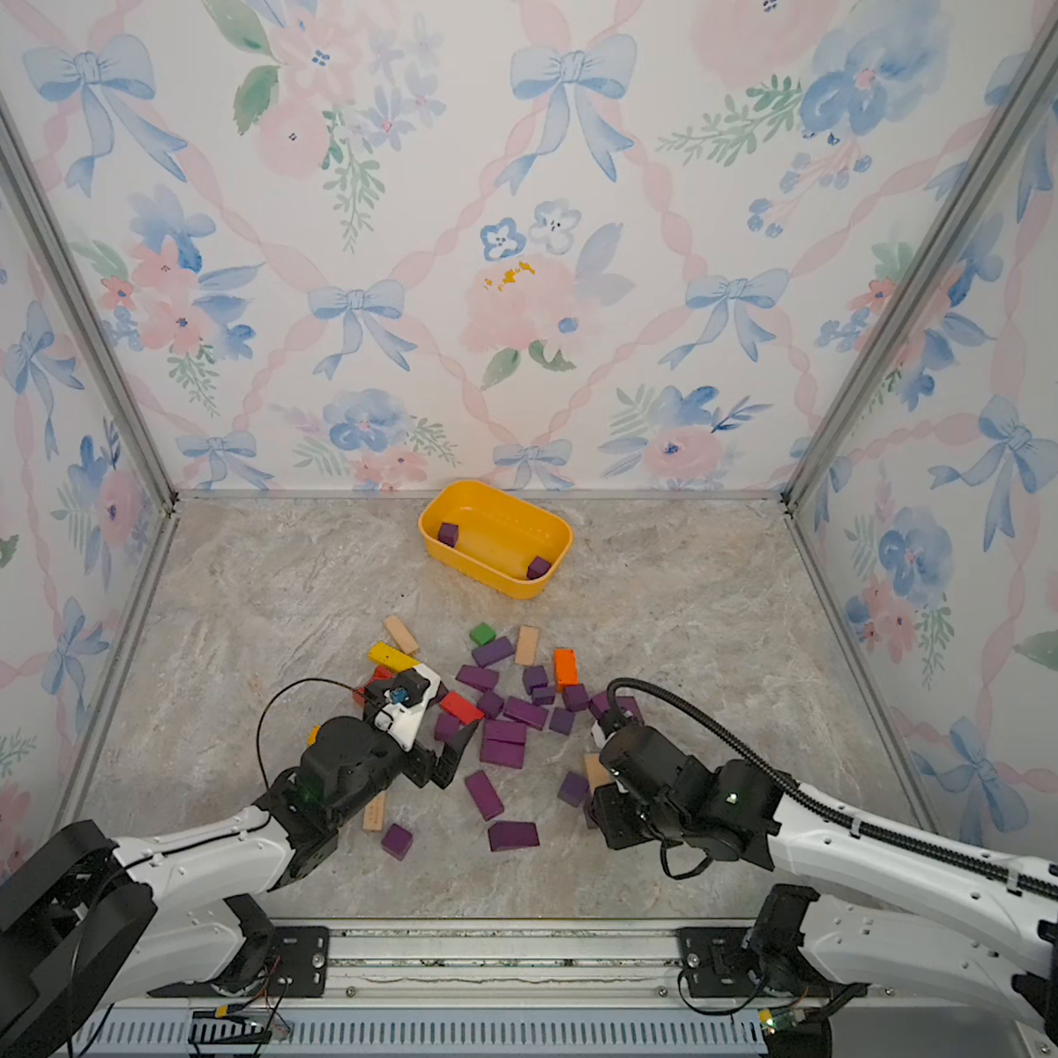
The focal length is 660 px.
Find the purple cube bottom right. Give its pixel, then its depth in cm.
(575, 788), 86.6 cm
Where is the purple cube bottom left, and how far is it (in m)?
(397, 839), 0.825 m
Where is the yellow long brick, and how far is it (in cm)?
(393, 658), 100.2 cm
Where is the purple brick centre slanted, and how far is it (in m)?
(518, 711), 0.956 m
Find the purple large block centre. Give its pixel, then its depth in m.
(501, 743), 0.927 m
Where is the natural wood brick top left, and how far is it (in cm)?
(404, 639), 102.5 cm
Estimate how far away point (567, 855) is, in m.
0.836
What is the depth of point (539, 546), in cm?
113.2
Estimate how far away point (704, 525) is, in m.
1.194
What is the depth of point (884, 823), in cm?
51.4
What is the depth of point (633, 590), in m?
1.101
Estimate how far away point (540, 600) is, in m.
1.087
